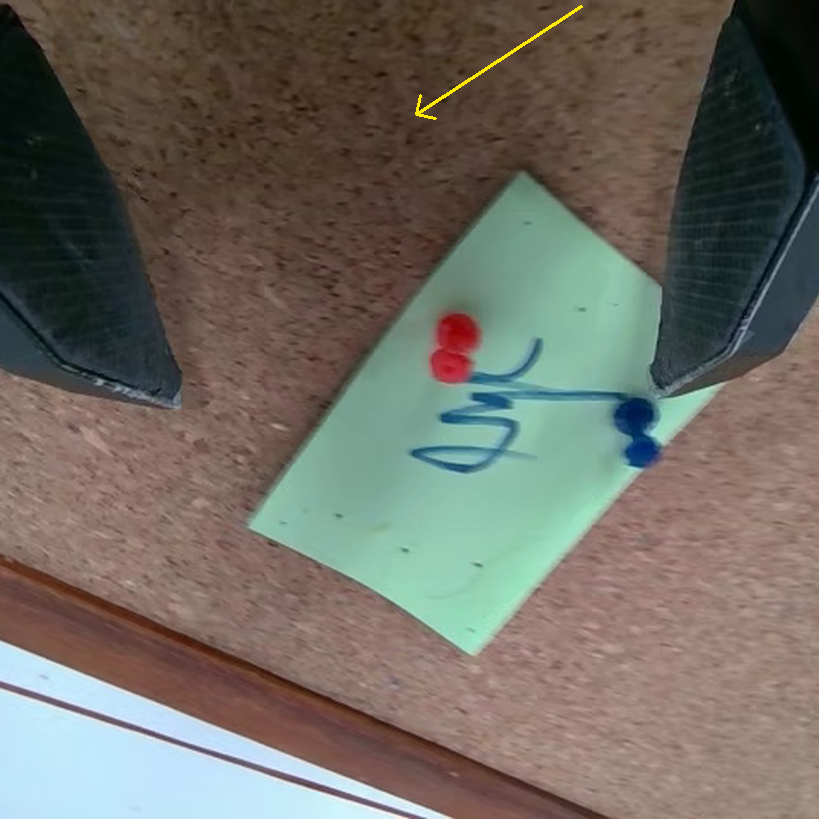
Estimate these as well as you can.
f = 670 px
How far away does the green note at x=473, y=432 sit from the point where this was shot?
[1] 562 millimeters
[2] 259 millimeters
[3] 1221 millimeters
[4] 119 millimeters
[4] 119 millimeters
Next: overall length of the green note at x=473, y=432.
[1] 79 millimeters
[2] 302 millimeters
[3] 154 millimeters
[1] 79 millimeters
